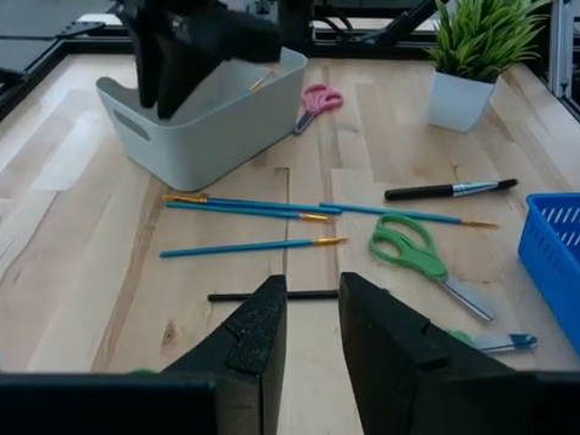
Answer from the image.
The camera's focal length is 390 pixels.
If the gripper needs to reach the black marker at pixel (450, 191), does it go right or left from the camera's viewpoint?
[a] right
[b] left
[a]
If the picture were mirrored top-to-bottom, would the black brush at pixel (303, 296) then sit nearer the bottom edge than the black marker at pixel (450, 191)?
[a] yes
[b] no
[b]
